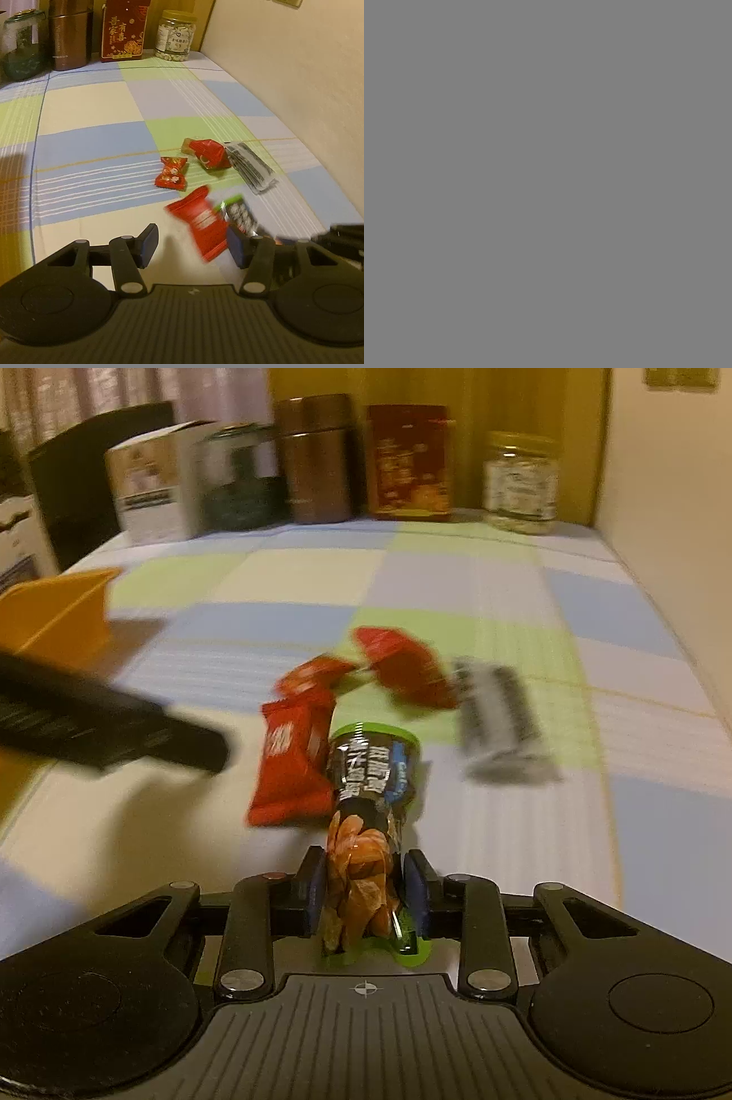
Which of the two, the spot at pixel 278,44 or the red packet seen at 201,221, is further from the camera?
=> spot at pixel 278,44
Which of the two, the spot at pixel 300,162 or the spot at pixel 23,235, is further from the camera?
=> spot at pixel 300,162
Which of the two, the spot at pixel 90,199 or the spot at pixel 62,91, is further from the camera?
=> spot at pixel 62,91
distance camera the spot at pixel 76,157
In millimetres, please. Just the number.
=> 241
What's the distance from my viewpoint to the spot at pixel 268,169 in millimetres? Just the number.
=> 263
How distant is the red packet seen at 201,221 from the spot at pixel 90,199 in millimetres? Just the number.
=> 121
